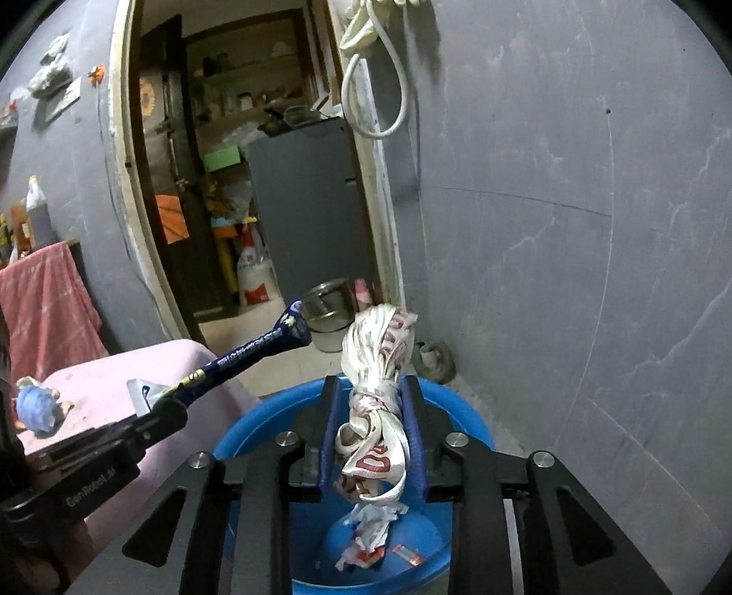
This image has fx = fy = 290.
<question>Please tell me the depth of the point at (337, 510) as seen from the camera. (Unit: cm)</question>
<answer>36 cm</answer>
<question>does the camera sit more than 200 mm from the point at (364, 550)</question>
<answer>yes</answer>
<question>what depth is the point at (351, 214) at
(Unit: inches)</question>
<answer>46 in</answer>
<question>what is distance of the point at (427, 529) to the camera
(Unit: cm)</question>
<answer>34 cm</answer>
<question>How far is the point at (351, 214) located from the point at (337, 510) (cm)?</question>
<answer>105 cm</answer>
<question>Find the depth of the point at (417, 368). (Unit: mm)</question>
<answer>925 mm</answer>
